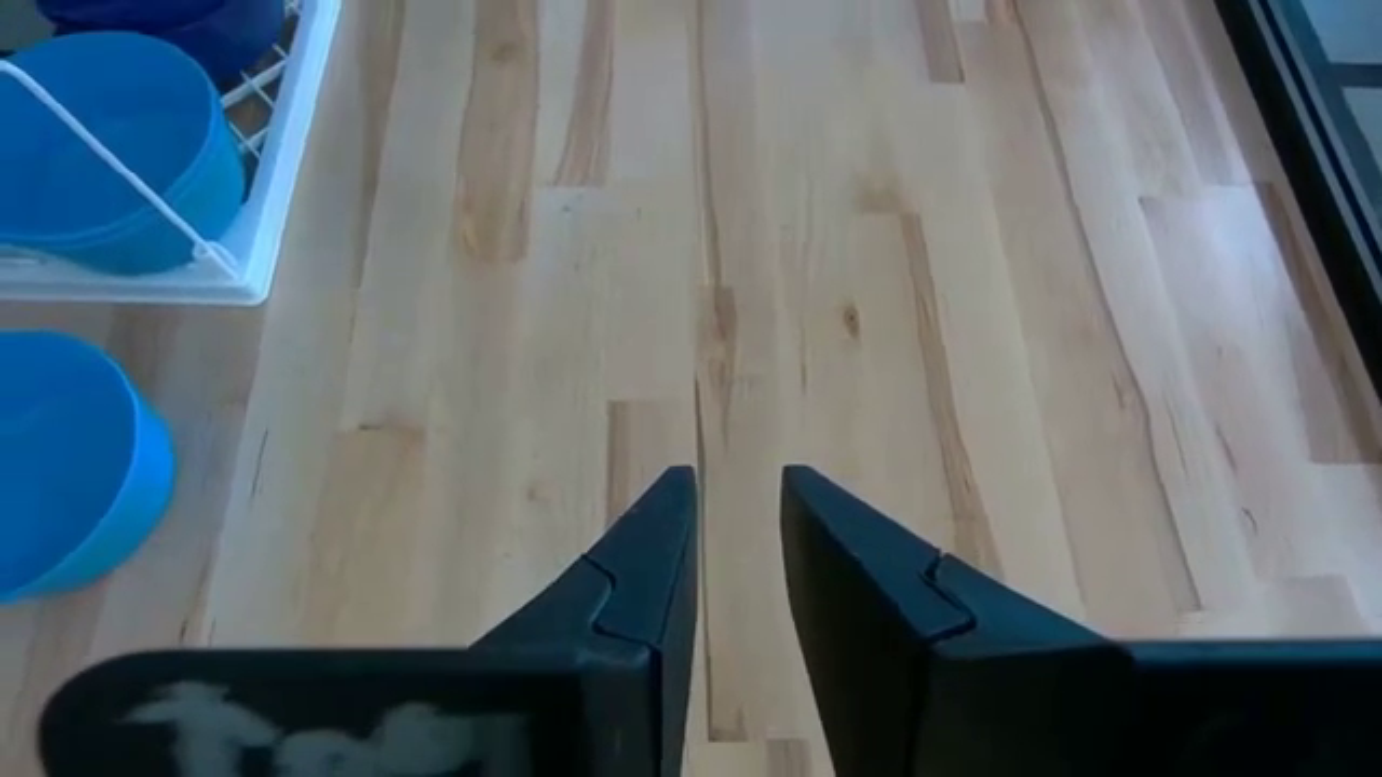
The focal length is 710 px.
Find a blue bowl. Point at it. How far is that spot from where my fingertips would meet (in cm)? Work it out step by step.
Where the fingertips would meet: at (756, 505), depth ≈ 10.9 cm
Blue bowl: at (89, 465), depth ≈ 32.2 cm
Ahead = object depth - fingertip depth = 32.2 - 10.9 = 21.3 cm
Right of the fingertips ≈ -28.7 cm
Down from the fingertips ≈ 1.8 cm
Straight-line distance = √(ahead² + right² + down²) = √(21.3² + (-28.7)² + 1.8²) = 35.8 cm
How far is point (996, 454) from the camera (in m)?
0.347
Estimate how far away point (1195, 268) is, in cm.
39.0
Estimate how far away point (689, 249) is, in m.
0.383
